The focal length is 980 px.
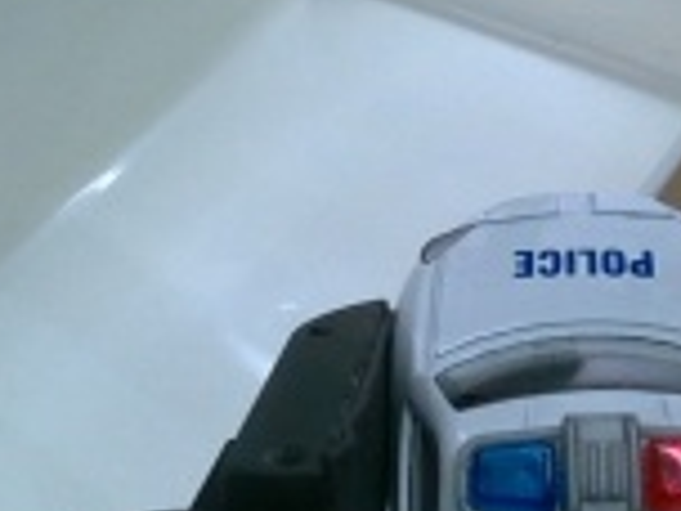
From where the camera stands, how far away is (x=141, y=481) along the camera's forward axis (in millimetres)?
248

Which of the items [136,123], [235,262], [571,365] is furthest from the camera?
[136,123]

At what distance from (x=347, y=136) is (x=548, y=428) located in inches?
9.02

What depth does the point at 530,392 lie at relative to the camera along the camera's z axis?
8.5 centimetres

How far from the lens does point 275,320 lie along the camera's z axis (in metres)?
0.27

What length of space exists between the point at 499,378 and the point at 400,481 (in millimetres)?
13

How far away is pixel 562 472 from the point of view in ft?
0.26

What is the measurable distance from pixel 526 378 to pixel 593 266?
14mm

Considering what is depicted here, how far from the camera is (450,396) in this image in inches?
3.39

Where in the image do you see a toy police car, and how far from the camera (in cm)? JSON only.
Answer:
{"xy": [593, 463], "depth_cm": 7.7}

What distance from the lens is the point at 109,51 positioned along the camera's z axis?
1.007ft

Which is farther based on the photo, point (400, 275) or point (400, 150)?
point (400, 150)

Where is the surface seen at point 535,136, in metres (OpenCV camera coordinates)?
(0.057, -0.035, 0.283)

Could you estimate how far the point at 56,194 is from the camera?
12.22 inches

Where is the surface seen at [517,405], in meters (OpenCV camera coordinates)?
(0.015, 0.013, 0.082)

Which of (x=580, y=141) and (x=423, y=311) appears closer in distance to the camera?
(x=423, y=311)

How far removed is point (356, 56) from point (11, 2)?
0.334 ft

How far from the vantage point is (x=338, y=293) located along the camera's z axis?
0.27 m
